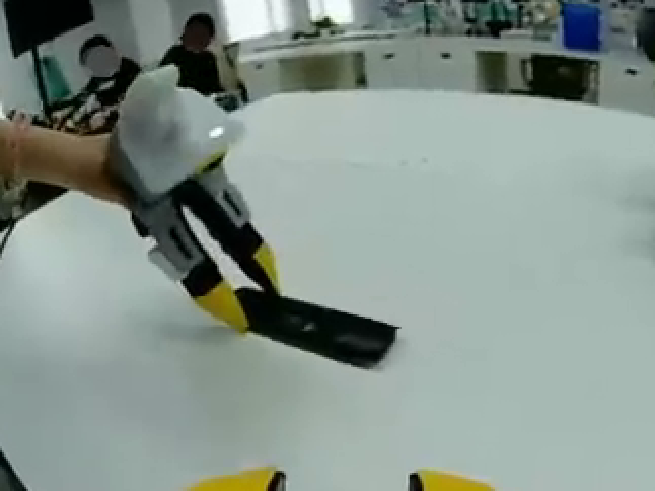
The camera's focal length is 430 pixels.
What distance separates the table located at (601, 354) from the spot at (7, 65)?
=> approx 3739mm
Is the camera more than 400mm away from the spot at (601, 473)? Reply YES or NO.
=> NO
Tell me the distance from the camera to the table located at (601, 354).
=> 257mm from the camera.
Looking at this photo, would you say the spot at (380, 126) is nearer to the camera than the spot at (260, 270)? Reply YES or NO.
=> NO
